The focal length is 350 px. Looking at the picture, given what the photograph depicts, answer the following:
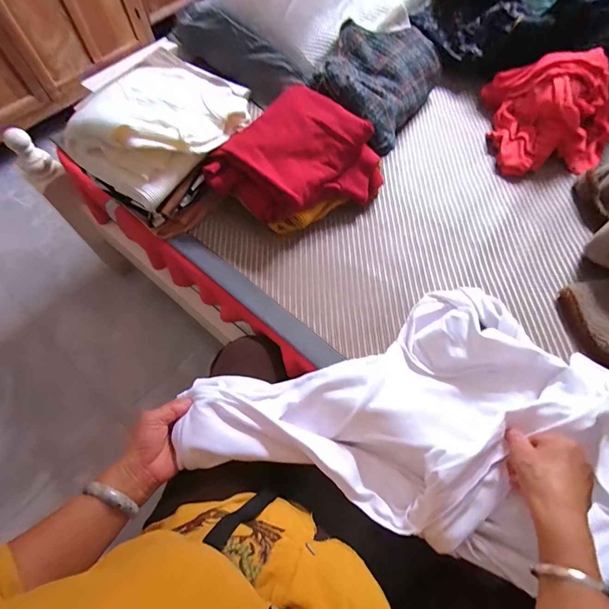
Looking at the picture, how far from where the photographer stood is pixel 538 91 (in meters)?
0.671

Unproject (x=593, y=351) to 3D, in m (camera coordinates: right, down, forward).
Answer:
(0.414, 0.067, 0.505)

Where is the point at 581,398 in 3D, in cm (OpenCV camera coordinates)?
(34.4, 11.6, 43.9)

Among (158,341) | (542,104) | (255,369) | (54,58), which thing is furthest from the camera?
(54,58)

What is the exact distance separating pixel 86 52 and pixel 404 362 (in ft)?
4.895

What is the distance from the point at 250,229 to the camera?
643mm

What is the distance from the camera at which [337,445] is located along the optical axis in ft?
1.623

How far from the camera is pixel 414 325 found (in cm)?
52.1

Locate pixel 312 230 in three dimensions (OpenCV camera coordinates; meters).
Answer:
(0.015, -0.134, 0.638)

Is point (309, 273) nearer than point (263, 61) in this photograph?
Yes

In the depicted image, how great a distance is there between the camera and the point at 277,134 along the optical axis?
0.593m

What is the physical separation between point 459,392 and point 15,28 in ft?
4.642

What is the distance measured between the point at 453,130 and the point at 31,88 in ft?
4.280

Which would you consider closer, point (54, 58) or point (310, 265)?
point (310, 265)

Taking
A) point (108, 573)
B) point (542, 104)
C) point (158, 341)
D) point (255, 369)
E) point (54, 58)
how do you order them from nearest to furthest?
point (108, 573) < point (255, 369) < point (542, 104) < point (158, 341) < point (54, 58)

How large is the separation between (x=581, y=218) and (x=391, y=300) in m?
0.383

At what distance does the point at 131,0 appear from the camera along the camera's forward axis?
4.060 ft

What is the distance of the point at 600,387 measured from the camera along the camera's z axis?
17.63 inches

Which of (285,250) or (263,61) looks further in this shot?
(263,61)

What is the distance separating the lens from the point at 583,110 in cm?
65.3

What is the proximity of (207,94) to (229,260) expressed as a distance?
0.286m

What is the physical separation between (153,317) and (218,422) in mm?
660

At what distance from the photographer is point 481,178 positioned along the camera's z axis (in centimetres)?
69.3
